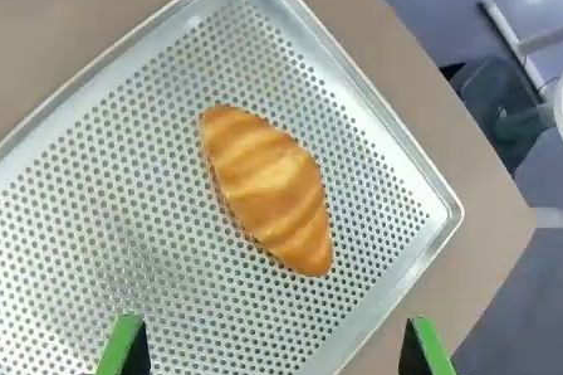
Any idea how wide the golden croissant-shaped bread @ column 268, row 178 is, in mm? 67 mm
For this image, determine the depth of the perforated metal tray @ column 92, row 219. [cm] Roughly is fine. 31 cm
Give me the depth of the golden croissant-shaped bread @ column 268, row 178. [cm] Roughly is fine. 30 cm
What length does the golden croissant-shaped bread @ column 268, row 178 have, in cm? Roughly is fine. 13 cm
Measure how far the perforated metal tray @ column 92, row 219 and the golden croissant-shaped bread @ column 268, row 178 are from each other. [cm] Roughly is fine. 13 cm
